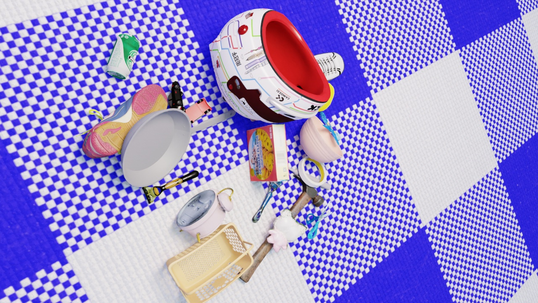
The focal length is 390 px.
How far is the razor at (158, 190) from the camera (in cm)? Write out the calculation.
Opposite edges: (144, 193), (198, 175)
True size parallel to the image plane: about 14.3 cm
Apparent size = sqrt((198 - 144)^2 + (193 - 175)^2) = 57 px
Distance = focal length * true size / apparent size = 390 * 14.3 / 57 = 97.8 cm
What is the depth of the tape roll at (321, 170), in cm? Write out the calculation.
Opposite edges: (312, 159), (312, 187)
True size parallel to the image plane: about 8.2 cm
Apparent size = 187 - 159 = 28 px
Distance = focal length * true size / apparent size = 390 * 8.2 / 28 = 114.2 cm
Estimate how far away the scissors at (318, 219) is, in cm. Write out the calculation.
Opposite edges: (329, 201), (307, 236)
True size parallel to the image plane: about 12.0 cm
Apparent size = sqrt((329 - 307)^2 + (236 - 201)^2) = 41 px
Distance = focal length * true size / apparent size = 390 * 12.0 / 41 = 114.1 cm
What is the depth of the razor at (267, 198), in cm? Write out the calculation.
Opposite edges: (278, 181), (252, 221)
True size parallel to the image plane: about 13.3 cm
Apparent size = sqrt((278 - 252)^2 + (221 - 181)^2) = 48 px
Distance = focal length * true size / apparent size = 390 * 13.3 / 48 = 108.1 cm
